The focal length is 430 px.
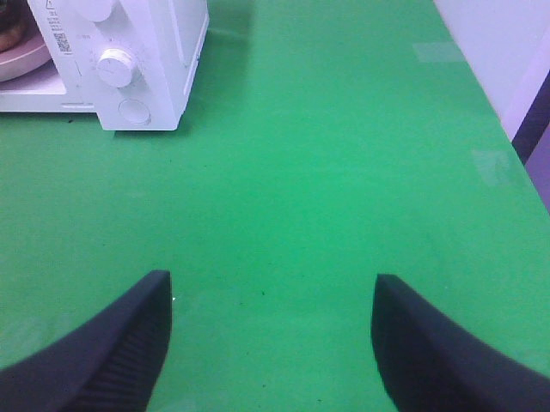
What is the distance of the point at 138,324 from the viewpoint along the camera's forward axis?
0.278 feet

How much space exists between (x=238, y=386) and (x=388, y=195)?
0.25m

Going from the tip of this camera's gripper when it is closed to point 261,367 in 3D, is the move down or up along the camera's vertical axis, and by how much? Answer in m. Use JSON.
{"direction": "down", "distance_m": 0.110}

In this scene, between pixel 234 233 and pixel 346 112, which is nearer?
pixel 234 233

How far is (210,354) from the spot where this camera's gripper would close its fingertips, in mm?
259

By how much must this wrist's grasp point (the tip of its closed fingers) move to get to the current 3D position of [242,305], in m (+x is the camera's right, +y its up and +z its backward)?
(-0.029, -0.071, -0.259)

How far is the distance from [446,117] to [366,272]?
10.39 inches

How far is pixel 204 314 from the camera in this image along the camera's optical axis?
1.232 ft

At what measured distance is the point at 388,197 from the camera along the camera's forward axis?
18.18 inches

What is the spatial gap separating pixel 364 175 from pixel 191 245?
8.13 inches

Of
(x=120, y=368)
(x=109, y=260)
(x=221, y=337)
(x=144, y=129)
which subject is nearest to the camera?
(x=120, y=368)

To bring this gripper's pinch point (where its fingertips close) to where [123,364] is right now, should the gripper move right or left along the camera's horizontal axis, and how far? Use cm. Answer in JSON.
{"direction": "left", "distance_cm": 2.6}

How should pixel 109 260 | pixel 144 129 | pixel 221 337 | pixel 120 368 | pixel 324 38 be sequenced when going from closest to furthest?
pixel 120 368 → pixel 221 337 → pixel 109 260 → pixel 144 129 → pixel 324 38

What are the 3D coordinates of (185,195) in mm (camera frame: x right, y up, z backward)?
(-99, -5, -471)

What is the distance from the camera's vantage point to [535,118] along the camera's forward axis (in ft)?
1.76

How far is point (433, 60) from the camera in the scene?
2.093 feet

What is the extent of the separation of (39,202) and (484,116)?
0.54 meters

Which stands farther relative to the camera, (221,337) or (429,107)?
(429,107)

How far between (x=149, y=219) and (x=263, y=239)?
0.12 meters

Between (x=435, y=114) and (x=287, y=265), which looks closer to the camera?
(x=287, y=265)

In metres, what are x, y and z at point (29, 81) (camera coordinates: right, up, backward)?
(-0.299, 0.133, -0.528)

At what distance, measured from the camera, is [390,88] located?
595 millimetres

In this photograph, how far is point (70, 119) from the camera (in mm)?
566

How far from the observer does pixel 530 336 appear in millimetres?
357

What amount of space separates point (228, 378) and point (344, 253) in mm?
154

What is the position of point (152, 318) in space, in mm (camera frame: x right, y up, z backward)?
(-27, -28, -94)

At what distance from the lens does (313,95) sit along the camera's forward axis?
0.59m
